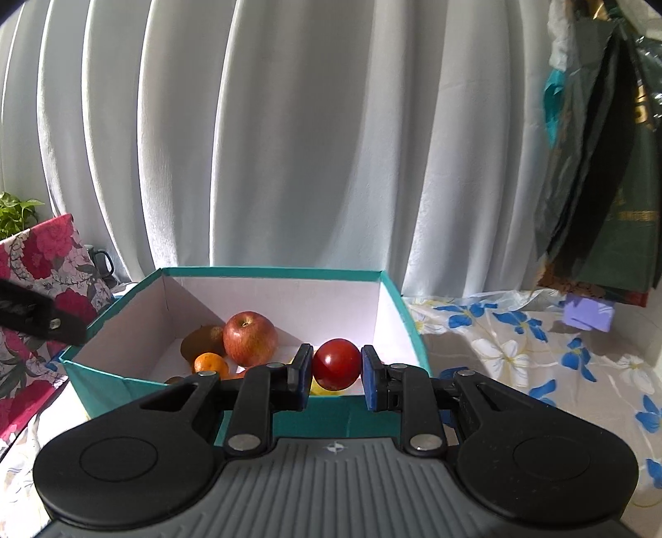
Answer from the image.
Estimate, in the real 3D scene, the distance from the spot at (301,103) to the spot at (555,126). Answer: 16.1 inches
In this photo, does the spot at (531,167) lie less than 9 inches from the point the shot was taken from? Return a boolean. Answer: false
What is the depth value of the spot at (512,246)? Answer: 19.3 inches
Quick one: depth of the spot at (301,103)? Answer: 16.3 inches
